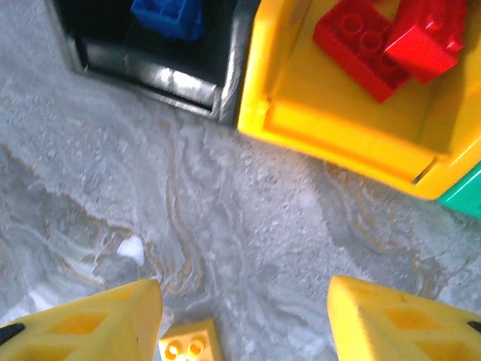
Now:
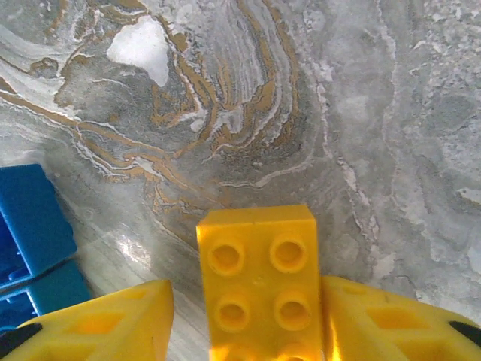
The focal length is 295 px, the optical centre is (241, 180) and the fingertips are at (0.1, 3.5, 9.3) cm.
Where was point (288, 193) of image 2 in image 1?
[201, 312]
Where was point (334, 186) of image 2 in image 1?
[221, 308]
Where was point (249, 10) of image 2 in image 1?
[177, 231]
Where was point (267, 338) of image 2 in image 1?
out of view
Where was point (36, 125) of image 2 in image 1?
[83, 284]
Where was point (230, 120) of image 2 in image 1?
[172, 279]
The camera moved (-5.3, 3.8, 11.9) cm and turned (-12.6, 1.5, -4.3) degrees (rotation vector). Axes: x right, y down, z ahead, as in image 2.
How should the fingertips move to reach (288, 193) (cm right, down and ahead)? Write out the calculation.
In image 1: (201, 312)
Lens distortion: small
Without the rotation = (201, 312) rotated by (12.6, -1.5, 4.3) degrees = (189, 237)
Shift in x = 189 - 288 = -99 px
Pixels from centre = 189 - 241 = -52 px
Depth = (focal length * move right - pixels from centre * move ahead) / shift = (295 * (-5.3) - (-52) * 11.9) / (-99) = (-1563.5 - (-618.8)) / (-99) = -944.7 / (-99) = 9.5 cm
Right of the camera = (x - centre x) * depth / focal length = (288 - 241) * 9.5 / 295 = 1.5 cm
Down from the camera = (y - centre y) * depth / focal length = (193 - 180) * 9.5 / 295 = 0.4 cm
From the fingertips = (right, down, depth) - fingertips = (1.5, 0.4, 9.5) - (0.1, 3.5, 9.3) = (1.4, -3.1, 0.2) cm
Would the fingertips close on that exact spot? no
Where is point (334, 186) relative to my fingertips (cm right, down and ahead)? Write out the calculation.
In image 1: (221, 308)
Lens distortion: small
Without the rotation = (221, 308) rotated by (12.6, -1.5, 4.3) degrees = (208, 235)
Shift in x = 208 - 334 = -126 px
Pixels from centre = 208 - 241 = -33 px
Depth = (focal length * move right - pixels from centre * move ahead) / shift = (295 * (-5.3) - (-33) * 11.9) / (-126) = (-1563.5 - (-392.7)) / (-126) = -1170.8 / (-126) = 9.3 cm
Right of the camera = (x - centre x) * depth / focal length = (334 - 241) * 9.3 / 295 = 2.9 cm
Down from the camera = (y - centre y) * depth / focal length = (186 - 180) * 9.3 / 295 = 0.2 cm
From the fingertips = (right, down, depth) - fingertips = (2.9, 0.2, 9.3) - (0.1, 3.5, 9.3) = (2.8, -3.3, 0.0) cm
Would the fingertips close on that exact spot? no
